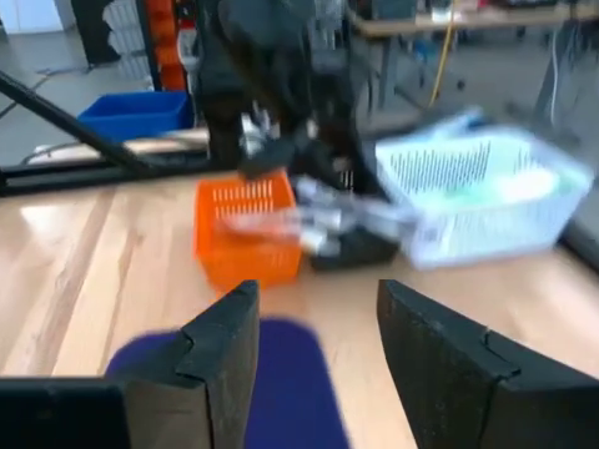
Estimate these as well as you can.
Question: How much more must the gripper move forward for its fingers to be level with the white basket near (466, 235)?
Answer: About 11 in, forward only.

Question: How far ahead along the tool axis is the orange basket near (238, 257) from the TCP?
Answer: About 10 in along the axis.

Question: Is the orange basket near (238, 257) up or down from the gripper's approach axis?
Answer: Go down.

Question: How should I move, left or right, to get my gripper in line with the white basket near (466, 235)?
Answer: I'm going with right.

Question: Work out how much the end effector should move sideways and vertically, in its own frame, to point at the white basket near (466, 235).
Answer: The gripper should go 7 in to the right and 4 in down.

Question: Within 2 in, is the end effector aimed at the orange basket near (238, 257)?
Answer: No.

